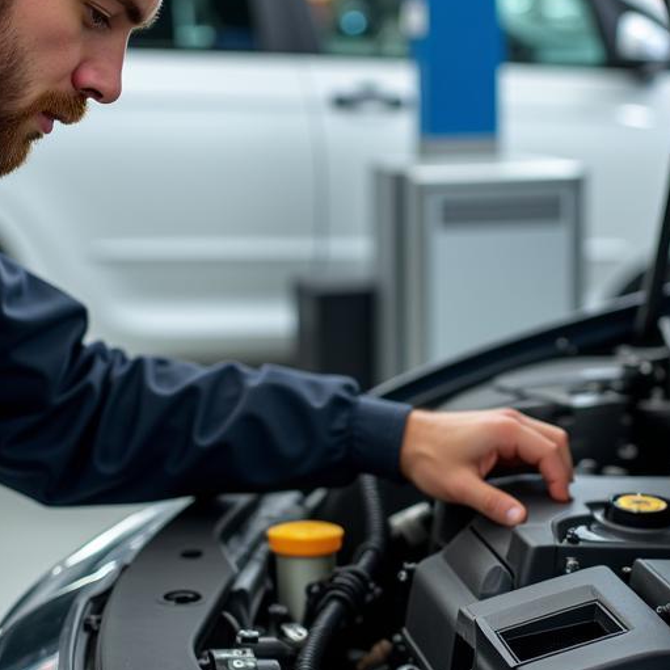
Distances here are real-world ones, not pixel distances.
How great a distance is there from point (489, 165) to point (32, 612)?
305cm

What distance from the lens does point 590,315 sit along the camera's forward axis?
240 cm

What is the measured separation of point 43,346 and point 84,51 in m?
0.57

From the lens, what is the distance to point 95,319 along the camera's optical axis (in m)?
4.59

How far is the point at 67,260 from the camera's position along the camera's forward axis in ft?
14.9

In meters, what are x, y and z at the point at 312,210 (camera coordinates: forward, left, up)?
(4.82, 0.07, 0.40)

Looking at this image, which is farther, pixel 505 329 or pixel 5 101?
pixel 505 329

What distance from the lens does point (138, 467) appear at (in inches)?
72.2

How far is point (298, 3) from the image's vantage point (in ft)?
16.0

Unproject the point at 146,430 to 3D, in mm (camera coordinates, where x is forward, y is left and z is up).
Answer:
(1820, 230, -117)

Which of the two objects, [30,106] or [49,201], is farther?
[49,201]

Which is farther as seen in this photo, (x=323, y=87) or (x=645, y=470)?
(x=323, y=87)

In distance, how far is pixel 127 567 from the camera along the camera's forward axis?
172cm

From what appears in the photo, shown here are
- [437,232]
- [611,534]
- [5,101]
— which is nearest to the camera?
[5,101]

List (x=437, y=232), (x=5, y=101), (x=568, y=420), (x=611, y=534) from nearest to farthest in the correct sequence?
(x=5, y=101), (x=611, y=534), (x=568, y=420), (x=437, y=232)

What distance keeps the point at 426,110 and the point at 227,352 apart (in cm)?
100

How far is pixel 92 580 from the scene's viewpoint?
68.4 inches

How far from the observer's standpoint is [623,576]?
1.53 m

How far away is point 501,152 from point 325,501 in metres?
2.88

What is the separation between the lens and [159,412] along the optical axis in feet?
5.98

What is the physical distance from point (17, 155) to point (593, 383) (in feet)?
3.38

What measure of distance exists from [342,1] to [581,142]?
0.93 metres

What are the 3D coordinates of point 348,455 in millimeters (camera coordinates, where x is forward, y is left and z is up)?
(1826, -16, -146)
